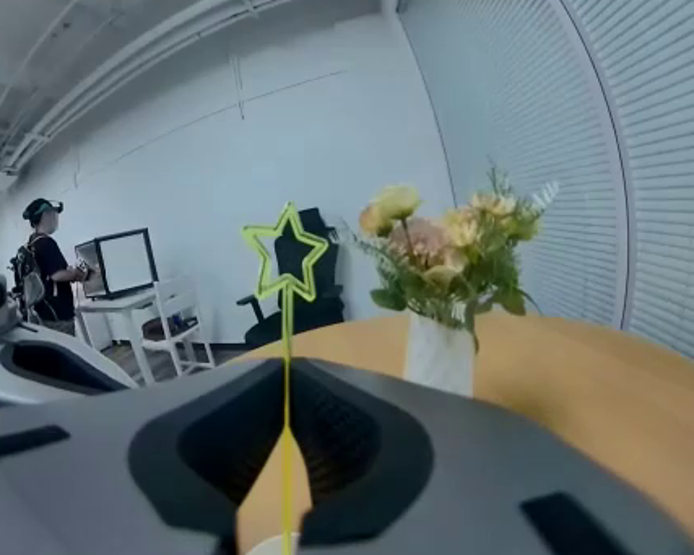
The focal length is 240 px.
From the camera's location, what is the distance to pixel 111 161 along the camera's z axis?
1630mm

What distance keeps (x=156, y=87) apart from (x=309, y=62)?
1.58m

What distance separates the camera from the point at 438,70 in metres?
1.09

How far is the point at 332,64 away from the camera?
1489mm

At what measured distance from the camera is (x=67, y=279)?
0.94 m

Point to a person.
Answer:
[46,261]

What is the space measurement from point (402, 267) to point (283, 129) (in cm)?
187.0

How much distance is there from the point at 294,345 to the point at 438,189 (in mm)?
1489

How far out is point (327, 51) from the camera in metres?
1.46

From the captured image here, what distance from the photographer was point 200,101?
1.53 metres

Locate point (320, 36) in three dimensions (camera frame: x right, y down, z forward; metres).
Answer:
(-0.096, -1.925, 1.427)

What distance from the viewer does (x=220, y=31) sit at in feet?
4.47

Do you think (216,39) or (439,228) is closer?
(439,228)

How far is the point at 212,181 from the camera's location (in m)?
1.72

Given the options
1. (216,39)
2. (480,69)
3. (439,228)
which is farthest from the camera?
(216,39)

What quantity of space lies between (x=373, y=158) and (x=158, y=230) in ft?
6.60

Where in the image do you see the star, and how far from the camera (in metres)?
(286,253), 1.747 metres

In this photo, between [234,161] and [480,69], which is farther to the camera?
[234,161]

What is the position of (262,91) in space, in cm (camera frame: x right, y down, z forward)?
(-61.8, -148.8, 154.1)
